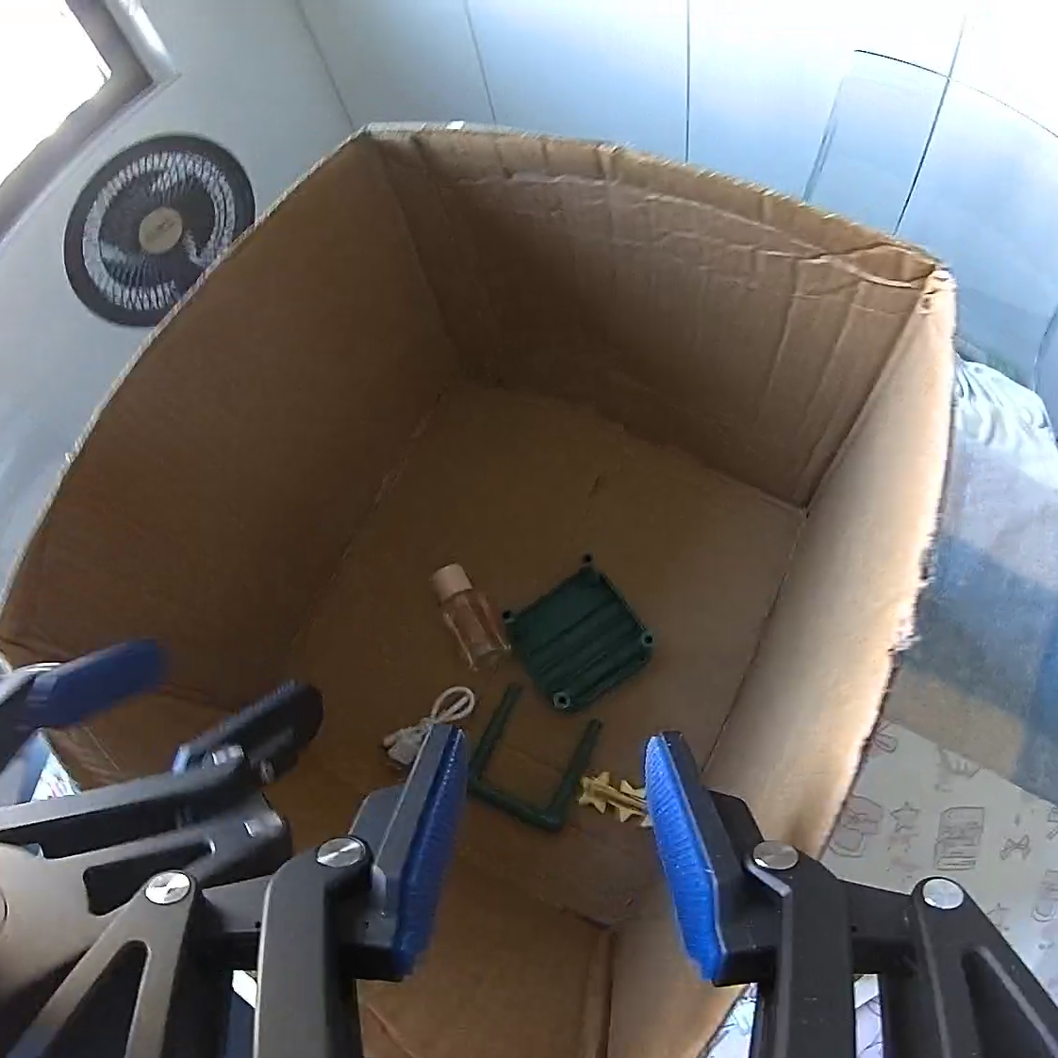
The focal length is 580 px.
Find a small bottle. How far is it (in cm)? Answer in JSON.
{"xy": [467, 610], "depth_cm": 32.7}
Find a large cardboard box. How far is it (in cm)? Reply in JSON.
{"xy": [499, 355], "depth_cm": 36.2}
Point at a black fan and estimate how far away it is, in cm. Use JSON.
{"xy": [169, 202], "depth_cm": 41.5}
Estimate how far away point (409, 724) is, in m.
0.329
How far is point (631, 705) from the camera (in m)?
0.319
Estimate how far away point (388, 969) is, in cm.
6.2
